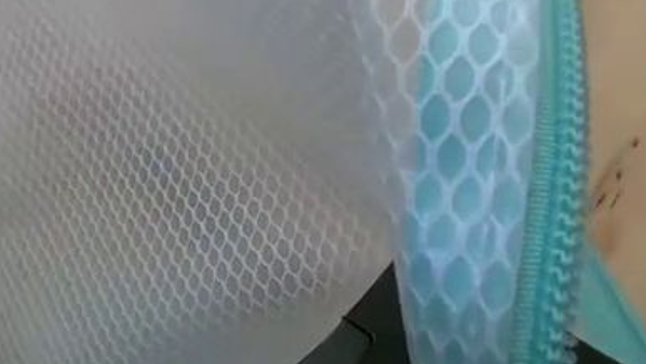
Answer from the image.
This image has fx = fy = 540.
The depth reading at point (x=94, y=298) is 15.1 cm.
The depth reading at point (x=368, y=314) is 7.5 cm.
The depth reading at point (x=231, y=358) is 14.6 cm.
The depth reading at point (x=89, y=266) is 15.2 cm.
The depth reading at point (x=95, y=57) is 16.0 cm.
